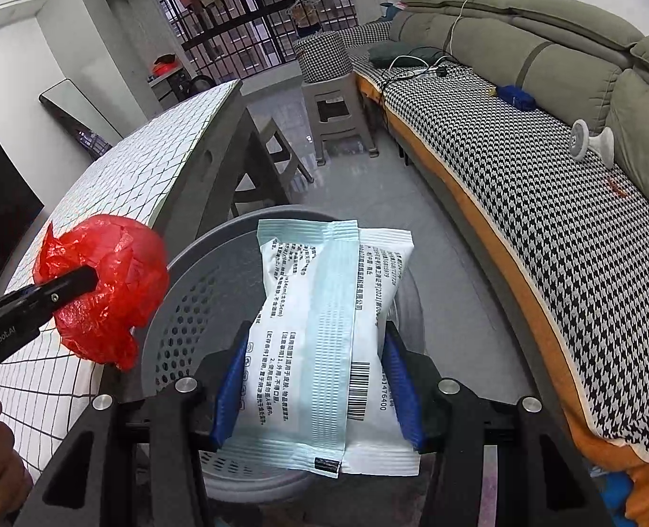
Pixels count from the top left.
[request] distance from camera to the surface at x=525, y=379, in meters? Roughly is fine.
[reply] 0.64 meters.
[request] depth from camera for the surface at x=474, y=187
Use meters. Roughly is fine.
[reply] 0.64 meters.
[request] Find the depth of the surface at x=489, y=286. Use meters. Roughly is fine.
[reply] 0.87 meters.
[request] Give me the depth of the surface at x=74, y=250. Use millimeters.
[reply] 133 millimeters.
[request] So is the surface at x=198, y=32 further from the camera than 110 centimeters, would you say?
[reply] Yep.
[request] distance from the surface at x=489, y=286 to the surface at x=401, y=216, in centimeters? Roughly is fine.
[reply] 51 centimeters.
